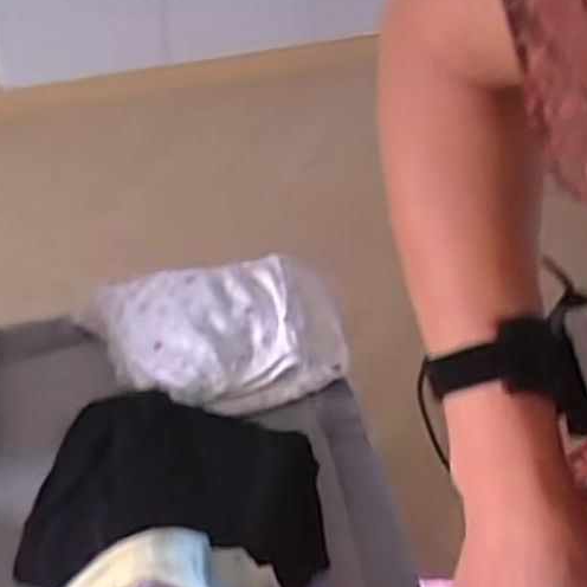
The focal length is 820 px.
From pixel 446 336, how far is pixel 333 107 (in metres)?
1.636

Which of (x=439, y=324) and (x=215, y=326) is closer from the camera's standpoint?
(x=439, y=324)

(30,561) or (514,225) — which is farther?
(30,561)

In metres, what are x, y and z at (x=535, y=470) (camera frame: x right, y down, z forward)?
(0.108, 0.080, 0.379)

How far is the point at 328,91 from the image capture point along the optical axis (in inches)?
77.03

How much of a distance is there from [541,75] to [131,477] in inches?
24.69

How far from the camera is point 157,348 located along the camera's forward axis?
3.060 ft

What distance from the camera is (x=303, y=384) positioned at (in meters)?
0.935

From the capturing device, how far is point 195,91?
205.4 centimetres

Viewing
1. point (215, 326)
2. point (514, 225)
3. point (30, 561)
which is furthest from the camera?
point (215, 326)

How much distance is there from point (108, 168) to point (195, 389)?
1.060 m

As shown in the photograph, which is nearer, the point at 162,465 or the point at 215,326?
the point at 162,465

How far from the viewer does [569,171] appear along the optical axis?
31.8cm

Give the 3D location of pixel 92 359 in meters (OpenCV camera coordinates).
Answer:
(-0.247, 0.080, 0.986)

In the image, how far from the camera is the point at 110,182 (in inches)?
72.90

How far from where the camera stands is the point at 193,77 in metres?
2.095

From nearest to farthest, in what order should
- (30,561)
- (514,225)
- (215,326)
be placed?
1. (514,225)
2. (30,561)
3. (215,326)

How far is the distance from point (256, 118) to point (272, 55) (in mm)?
320

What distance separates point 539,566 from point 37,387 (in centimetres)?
76.1

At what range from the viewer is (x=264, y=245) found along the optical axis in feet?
6.632

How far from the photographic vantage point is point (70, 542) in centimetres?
80.0

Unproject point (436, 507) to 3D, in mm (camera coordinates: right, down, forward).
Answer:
(231, 353, 1365)

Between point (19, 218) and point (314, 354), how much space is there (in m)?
1.077
